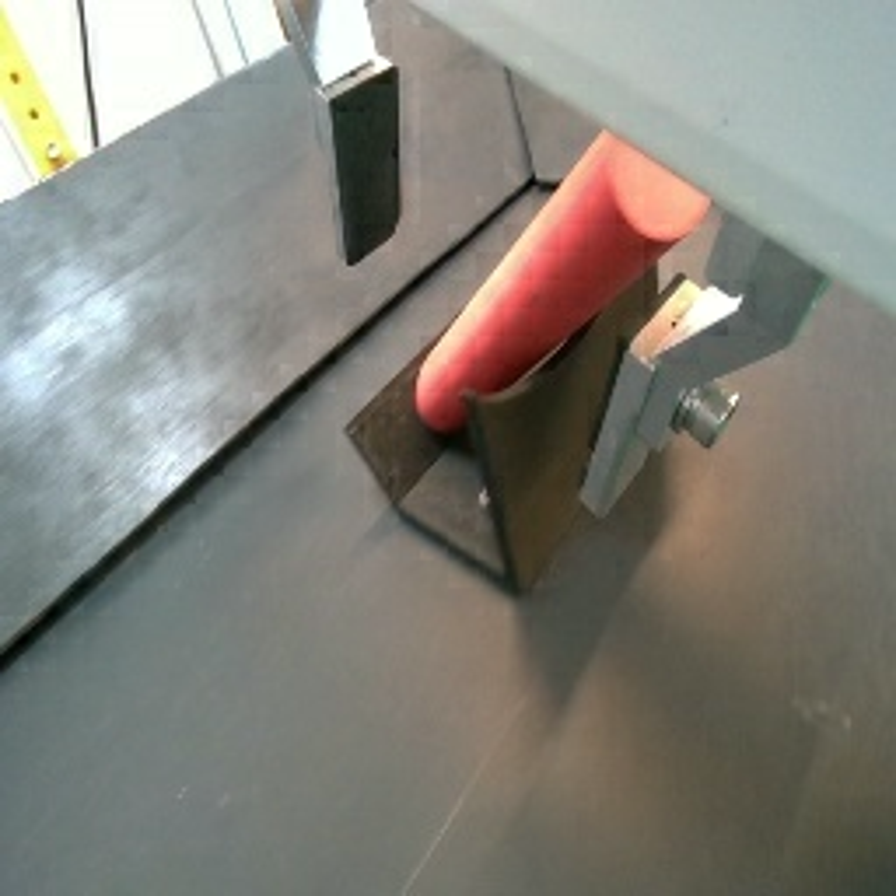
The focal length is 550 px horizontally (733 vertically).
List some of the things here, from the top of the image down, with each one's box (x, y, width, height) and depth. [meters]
- red cylinder: [416, 133, 294, 297], 0.155 m
- black metal holder: [346, 270, 312, 322], 0.202 m

